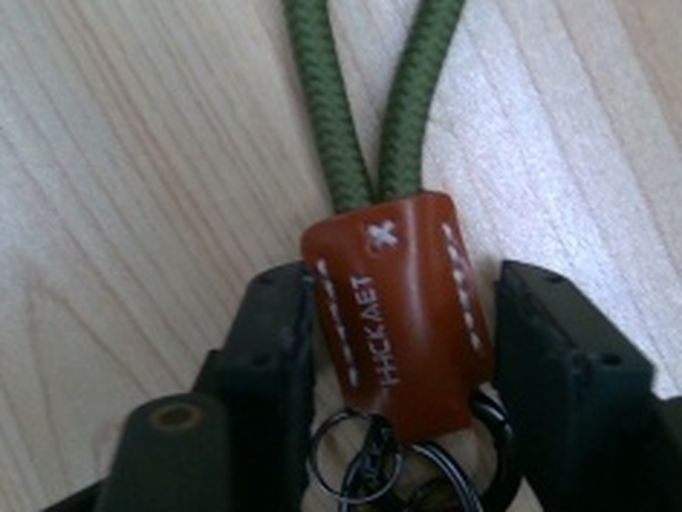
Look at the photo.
how far point (x=203, y=62) from point (x=21, y=253)
(a) 2 cm
(b) 3 cm
(c) 5 cm
(d) 1 cm
c
Estimate the camera's range to point (x=492, y=267).
(a) 7 cm
(b) 11 cm
b
Range to point (x=21, y=253)?
(a) 4 cm
(b) 3 cm
(c) 7 cm
(d) 11 cm
d
